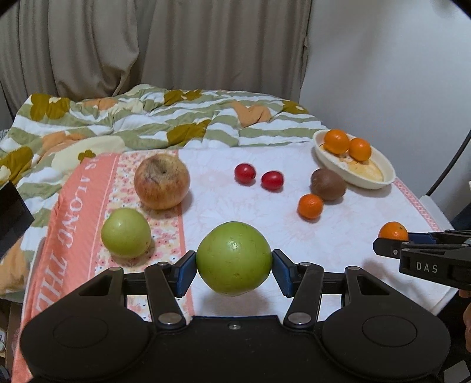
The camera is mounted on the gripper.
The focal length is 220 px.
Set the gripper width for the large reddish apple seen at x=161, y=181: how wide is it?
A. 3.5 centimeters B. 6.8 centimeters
B
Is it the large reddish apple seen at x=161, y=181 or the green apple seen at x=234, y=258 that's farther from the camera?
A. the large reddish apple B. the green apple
A
